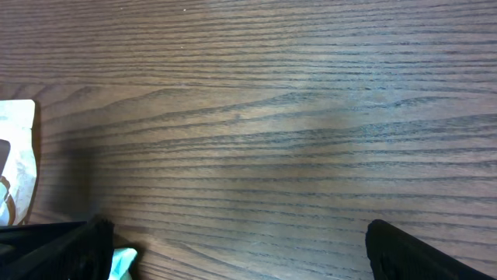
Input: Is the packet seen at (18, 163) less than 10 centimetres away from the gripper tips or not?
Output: no
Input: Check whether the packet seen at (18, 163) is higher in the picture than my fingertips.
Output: yes
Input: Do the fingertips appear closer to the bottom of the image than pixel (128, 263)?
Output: no
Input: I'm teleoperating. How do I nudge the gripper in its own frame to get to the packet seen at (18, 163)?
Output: 21.3 centimetres left / 4.7 centimetres down / 12.8 centimetres forward
